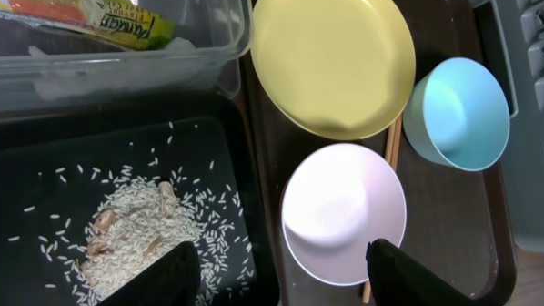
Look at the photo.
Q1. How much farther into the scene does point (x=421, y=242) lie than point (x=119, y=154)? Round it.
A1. 3 inches.

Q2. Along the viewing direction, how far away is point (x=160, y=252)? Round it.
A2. 10 inches.

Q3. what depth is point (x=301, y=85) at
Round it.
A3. 12 inches.

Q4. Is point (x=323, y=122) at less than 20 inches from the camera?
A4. Yes.

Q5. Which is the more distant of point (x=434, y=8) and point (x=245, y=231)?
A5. Point (x=434, y=8).

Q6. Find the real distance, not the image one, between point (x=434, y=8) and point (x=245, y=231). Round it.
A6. 14 inches.

